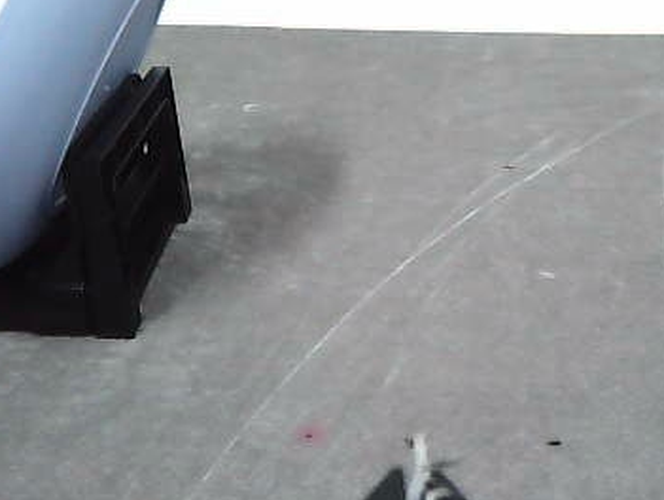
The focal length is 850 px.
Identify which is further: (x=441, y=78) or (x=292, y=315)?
(x=441, y=78)

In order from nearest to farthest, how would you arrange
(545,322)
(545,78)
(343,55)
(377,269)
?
(545,322), (377,269), (545,78), (343,55)

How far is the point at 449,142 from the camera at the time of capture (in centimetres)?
53.8

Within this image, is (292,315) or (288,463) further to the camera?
(292,315)

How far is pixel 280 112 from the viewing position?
0.588 metres

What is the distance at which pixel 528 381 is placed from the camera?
0.329 metres

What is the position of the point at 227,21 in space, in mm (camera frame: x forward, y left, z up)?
(763, 87, 193)

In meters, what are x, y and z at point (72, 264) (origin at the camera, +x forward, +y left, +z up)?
(0.360, 0.104, -0.006)

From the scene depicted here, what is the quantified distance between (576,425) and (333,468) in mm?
91

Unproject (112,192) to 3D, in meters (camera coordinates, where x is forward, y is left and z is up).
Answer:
(0.353, 0.086, 0.022)

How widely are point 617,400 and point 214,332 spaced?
0.169 m

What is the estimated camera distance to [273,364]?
1.132 feet

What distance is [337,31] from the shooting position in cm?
74.7

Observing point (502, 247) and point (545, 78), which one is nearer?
point (502, 247)

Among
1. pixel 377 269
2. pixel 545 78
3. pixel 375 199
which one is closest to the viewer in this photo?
pixel 377 269

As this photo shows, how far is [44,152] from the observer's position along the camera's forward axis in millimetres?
323

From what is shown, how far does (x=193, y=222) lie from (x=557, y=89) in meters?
0.302

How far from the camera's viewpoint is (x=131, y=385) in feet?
1.107

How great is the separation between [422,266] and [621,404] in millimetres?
127

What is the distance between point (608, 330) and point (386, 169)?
191 mm

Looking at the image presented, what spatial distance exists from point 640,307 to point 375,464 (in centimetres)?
15.3

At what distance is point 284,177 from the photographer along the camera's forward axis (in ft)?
1.646

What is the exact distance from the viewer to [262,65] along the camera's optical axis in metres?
0.671
